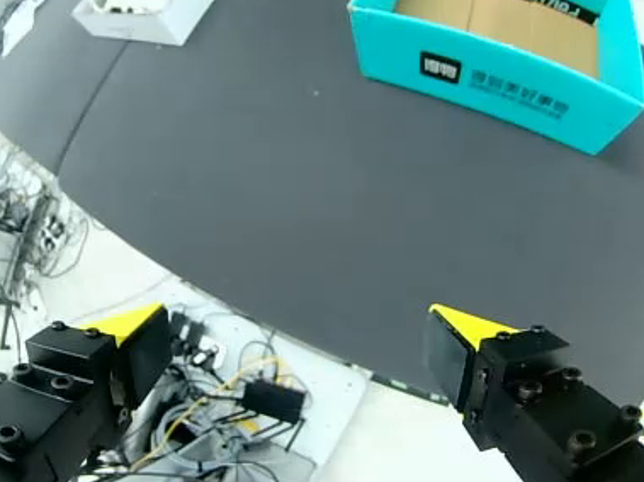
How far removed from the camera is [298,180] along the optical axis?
521 millimetres

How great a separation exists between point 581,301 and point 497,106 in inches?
12.08

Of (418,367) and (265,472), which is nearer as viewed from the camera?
(418,367)

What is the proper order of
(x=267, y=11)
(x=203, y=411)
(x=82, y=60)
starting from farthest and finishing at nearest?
(x=203, y=411) > (x=82, y=60) > (x=267, y=11)

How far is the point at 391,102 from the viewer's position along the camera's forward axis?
1.671ft

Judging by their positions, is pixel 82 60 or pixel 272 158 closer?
pixel 272 158

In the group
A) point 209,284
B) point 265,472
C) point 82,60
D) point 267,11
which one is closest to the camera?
point 209,284

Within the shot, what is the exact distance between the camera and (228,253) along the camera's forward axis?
526 mm

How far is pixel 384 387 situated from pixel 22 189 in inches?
83.76

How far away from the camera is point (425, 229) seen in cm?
47.3

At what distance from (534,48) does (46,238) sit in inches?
85.05

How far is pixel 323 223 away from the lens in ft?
1.652

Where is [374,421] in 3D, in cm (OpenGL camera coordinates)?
(18.6, -63.3, -113.0)

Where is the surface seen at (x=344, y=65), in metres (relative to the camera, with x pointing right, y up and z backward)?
(0.039, 0.284, -0.536)

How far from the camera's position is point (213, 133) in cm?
56.4

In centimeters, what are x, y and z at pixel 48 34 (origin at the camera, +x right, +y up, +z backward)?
(-91.3, 64.9, -78.8)

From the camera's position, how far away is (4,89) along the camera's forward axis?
80.2cm

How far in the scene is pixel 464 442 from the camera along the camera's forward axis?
105.8 cm

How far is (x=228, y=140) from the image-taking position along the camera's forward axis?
556mm

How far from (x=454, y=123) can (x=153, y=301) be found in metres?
1.325

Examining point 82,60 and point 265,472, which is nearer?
point 82,60

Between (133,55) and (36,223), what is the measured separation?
153.1 centimetres

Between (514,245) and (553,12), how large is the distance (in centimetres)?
44.4
